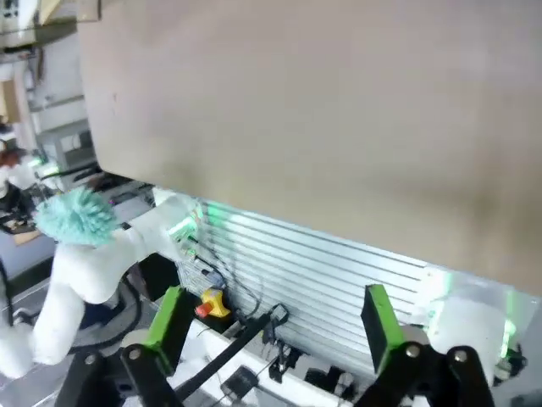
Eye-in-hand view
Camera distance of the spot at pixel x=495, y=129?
The camera is 0.241 m from the spot at pixel x=495, y=129.

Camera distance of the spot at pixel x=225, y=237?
The camera is 0.821 m from the spot at pixel x=225, y=237.

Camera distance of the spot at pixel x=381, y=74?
The camera is 0.295 m from the spot at pixel x=381, y=74.

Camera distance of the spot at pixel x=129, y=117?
The camera is 0.632 m from the spot at pixel x=129, y=117.

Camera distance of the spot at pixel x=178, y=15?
The camera is 0.430 m from the spot at pixel x=178, y=15.

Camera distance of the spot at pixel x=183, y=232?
The camera is 0.849 m from the spot at pixel x=183, y=232.

